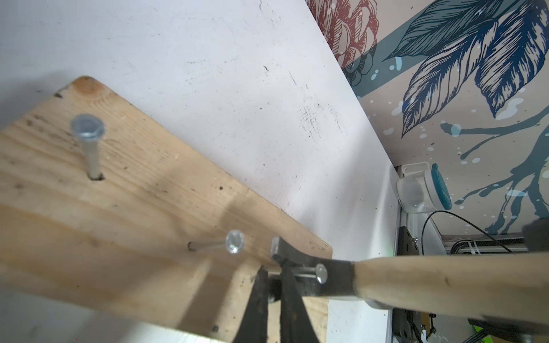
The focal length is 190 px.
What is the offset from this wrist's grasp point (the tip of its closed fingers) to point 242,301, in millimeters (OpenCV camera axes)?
(-17, 19, 12)

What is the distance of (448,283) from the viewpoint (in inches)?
2.94

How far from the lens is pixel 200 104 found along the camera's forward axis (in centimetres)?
17.6

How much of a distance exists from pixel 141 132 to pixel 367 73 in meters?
0.54

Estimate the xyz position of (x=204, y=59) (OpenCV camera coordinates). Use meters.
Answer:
(-0.069, -0.101, 0.192)

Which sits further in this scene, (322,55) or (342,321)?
(322,55)

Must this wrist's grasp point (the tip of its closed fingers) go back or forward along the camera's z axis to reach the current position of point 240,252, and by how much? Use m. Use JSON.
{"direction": "forward", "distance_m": 0.020}

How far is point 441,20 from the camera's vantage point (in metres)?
0.37

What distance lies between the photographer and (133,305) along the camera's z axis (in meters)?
0.08

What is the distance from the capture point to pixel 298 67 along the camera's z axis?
318 mm

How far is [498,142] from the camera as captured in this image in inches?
16.39

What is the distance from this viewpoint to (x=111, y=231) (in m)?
0.08

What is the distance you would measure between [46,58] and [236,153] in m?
0.13

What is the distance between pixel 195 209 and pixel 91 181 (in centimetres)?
4.4

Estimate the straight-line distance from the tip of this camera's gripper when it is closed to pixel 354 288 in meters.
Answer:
0.04

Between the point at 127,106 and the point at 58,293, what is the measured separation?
0.251 ft

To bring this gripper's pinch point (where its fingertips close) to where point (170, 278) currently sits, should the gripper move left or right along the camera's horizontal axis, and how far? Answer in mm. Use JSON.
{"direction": "left", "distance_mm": 47}

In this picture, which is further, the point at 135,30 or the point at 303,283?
the point at 135,30

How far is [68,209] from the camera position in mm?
73

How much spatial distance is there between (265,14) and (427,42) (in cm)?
34.4

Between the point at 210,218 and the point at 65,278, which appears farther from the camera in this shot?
the point at 210,218

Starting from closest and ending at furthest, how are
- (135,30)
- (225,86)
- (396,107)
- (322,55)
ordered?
(135,30) → (225,86) → (322,55) → (396,107)

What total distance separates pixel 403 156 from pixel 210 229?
1.945 feet

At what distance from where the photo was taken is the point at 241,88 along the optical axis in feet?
0.71

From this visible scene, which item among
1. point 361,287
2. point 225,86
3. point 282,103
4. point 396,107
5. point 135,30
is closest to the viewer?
point 361,287

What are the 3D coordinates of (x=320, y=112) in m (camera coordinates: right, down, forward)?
(0.079, -0.086, 0.323)

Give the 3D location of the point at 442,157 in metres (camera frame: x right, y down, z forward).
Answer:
(0.430, -0.023, 0.489)
